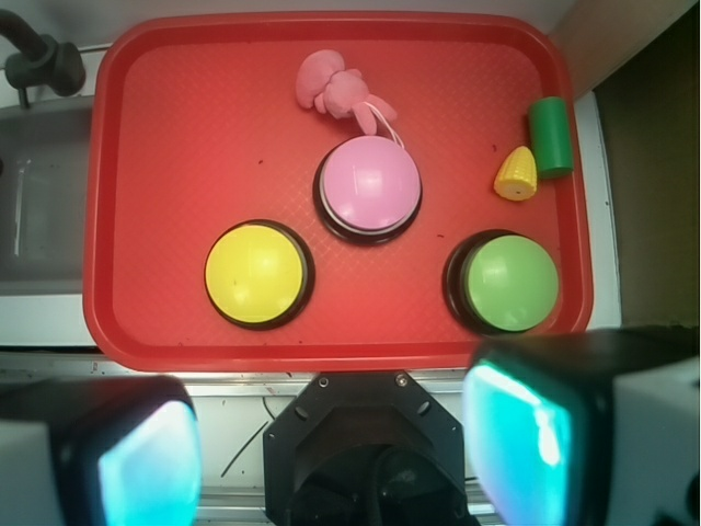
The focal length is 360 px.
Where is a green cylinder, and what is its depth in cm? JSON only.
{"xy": [551, 139], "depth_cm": 28.2}
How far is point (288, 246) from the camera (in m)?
0.269
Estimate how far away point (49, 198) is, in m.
0.304
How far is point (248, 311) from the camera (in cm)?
26.6
